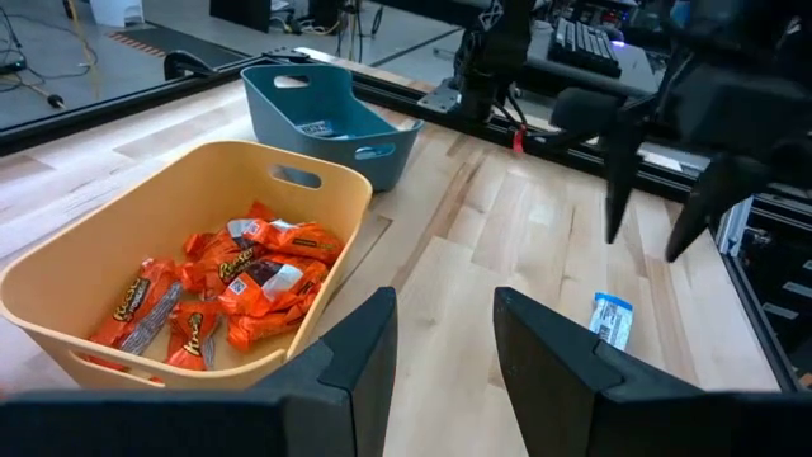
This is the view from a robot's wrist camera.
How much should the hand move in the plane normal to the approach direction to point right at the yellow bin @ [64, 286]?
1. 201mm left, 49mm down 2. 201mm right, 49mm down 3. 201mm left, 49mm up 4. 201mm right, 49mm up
1. 201mm left, 49mm down

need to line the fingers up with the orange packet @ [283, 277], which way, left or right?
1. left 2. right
1. left

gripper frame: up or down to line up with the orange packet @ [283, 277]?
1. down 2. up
1. down

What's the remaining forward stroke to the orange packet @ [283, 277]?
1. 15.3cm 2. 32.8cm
1. 15.3cm

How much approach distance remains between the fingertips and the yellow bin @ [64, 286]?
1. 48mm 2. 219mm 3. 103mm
3. 103mm

